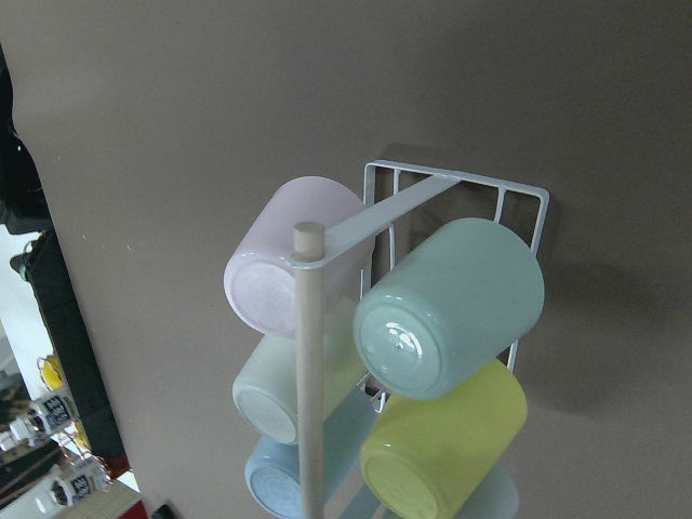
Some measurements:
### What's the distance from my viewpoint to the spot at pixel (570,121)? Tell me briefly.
Estimated at 309 millimetres.

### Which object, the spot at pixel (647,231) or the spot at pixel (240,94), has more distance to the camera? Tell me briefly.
The spot at pixel (240,94) is deeper.

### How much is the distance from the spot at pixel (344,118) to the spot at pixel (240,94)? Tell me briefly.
~115 millimetres

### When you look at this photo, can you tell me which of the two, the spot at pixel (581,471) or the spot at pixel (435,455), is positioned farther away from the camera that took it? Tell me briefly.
My answer is the spot at pixel (581,471).

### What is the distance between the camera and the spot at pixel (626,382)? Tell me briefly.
333 millimetres or so.

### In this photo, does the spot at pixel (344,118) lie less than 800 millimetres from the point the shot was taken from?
yep

